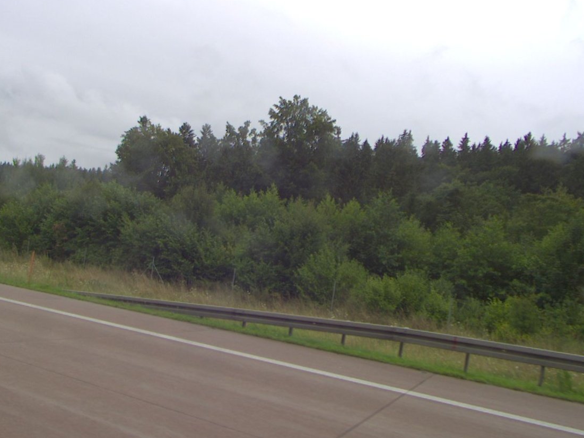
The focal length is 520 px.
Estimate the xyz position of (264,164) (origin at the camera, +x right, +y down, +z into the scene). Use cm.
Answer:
(-331, -616, 6260)

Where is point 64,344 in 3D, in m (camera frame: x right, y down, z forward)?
(-3.51, 1.86, 7.61)

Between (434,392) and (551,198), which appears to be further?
(551,198)

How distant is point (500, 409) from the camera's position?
26.0 feet

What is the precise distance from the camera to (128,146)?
78.5 m

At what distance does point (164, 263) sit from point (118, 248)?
4.25 m

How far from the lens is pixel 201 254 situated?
29.3 metres

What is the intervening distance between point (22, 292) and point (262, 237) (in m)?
16.2

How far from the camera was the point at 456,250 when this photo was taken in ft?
111

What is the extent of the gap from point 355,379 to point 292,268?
19564 mm

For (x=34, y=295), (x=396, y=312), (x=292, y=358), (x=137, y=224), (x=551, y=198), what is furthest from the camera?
(x=551, y=198)

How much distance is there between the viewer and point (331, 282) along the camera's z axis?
2645 cm

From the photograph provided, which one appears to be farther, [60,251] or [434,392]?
[60,251]

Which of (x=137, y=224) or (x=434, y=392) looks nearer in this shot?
(x=434, y=392)

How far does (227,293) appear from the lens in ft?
85.0

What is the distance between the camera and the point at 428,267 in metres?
33.2

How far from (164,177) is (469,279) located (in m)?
55.2

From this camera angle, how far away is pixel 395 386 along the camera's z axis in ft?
27.6

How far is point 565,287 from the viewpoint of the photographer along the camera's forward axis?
31.1 metres

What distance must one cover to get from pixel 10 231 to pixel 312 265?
74.1 feet

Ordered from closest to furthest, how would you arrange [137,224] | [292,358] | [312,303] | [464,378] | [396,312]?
1. [292,358]
2. [464,378]
3. [312,303]
4. [396,312]
5. [137,224]

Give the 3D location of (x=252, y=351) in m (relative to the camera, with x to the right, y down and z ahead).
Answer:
(-0.76, 2.44, 9.84)

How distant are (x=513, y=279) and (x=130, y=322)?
27535mm
